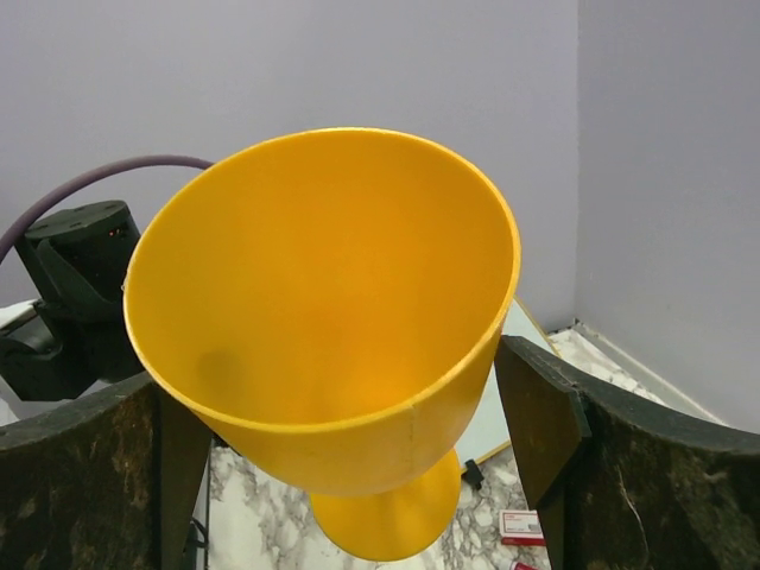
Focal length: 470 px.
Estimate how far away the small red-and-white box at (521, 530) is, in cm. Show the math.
Actual span ≈ 3.8 cm
Opposite edges: (521, 511), (521, 544)
Span in pixels = 544 − 511 = 33 px
Depth = focal length × actual span / span in pixels = 470 × 3.8 / 33 = 54.1 cm
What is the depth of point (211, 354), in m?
0.136
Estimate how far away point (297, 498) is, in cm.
67.2
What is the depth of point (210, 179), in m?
0.123
